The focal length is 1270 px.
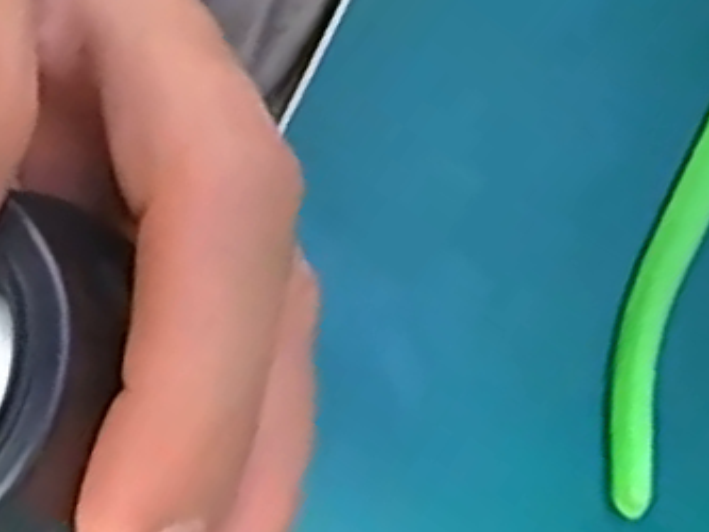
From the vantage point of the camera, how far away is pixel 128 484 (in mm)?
148

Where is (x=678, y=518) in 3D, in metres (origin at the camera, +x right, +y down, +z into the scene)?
(0.068, 0.054, 0.283)

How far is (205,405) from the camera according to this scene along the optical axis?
0.490 ft

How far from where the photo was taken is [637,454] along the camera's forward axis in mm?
277

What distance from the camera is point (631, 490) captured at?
0.909ft

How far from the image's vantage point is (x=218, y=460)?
152 mm

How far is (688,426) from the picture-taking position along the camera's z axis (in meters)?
0.288

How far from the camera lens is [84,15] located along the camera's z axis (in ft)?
0.533

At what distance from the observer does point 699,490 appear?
28.5 centimetres

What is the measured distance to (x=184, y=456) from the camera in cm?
14.9

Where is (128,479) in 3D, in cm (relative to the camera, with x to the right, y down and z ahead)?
(-2.6, 2.5, 14.7)

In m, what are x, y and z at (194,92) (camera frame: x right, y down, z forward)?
(-0.020, -0.021, 0.155)
